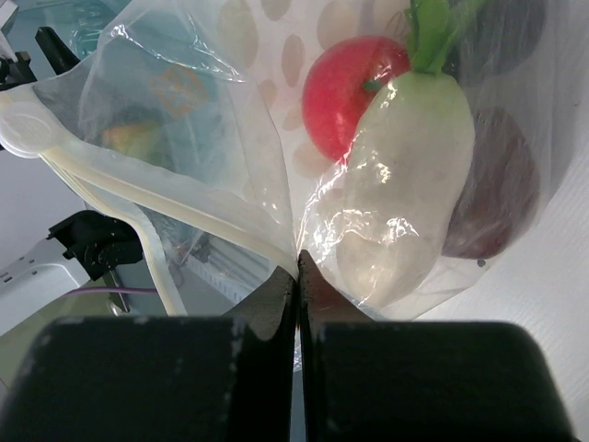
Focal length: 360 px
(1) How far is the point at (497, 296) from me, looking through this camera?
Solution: 0.292 metres.
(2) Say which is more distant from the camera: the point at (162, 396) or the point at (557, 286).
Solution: The point at (557, 286).
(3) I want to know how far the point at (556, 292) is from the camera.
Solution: 0.262 metres.
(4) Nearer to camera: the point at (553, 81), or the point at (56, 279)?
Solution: The point at (553, 81).
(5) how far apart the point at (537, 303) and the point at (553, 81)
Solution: 0.164 metres.
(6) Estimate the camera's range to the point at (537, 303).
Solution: 0.273 metres.
